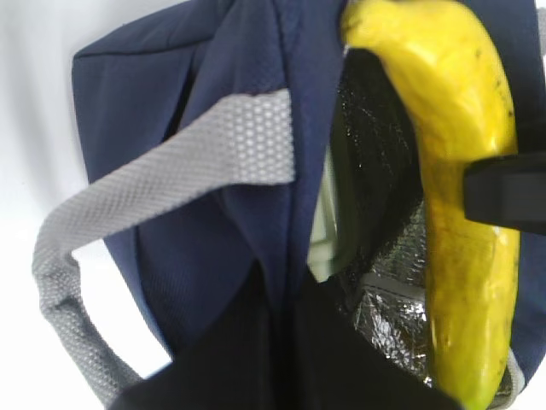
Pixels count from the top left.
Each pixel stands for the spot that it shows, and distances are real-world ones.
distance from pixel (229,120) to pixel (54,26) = 150 mm
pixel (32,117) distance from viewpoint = 199 mm
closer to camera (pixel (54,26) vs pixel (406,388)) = pixel (406,388)
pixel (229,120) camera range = 88 mm
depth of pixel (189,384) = 60 mm
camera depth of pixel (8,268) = 209 mm
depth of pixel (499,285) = 125 mm
